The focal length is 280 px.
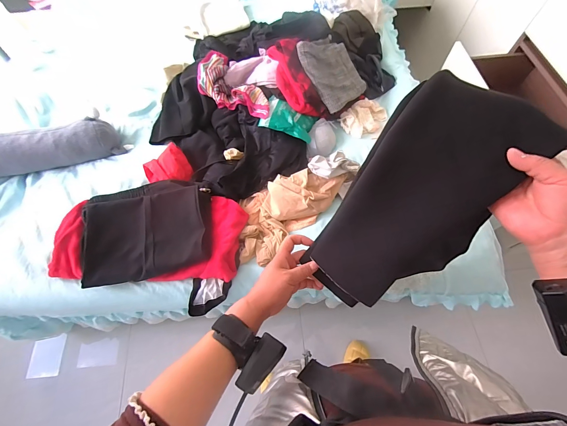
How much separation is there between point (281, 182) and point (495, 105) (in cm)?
62.0

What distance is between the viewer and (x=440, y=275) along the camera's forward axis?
820 millimetres

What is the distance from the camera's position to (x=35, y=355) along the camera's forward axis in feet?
5.508

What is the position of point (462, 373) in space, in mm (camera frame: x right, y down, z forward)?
(254, 228, 396)

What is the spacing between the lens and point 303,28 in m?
1.022

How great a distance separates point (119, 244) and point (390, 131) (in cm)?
76.5

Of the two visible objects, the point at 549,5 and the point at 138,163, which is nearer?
the point at 138,163

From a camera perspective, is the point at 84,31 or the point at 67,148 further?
the point at 84,31

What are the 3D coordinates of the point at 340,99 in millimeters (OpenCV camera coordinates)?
(203, -403, 991)

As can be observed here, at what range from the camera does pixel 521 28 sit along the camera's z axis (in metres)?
1.284

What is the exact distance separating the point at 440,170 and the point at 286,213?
55.7 cm

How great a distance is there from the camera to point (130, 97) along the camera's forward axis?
1116mm

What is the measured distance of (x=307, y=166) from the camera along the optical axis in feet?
2.933

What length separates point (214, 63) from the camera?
1.052m

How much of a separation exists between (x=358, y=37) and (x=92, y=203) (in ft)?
3.884

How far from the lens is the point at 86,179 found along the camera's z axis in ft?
3.080

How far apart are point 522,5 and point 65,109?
6.534 feet

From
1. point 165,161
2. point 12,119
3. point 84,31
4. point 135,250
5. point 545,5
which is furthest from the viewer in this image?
point 84,31

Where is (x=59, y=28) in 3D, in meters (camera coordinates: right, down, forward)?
(-1.070, -0.883, 1.336)

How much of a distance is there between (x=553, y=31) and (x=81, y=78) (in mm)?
1929

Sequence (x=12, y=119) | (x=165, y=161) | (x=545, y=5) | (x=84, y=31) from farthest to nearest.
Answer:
(x=84, y=31), (x=545, y=5), (x=12, y=119), (x=165, y=161)

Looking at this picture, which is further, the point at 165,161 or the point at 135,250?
the point at 165,161

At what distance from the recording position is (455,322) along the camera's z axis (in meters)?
1.349
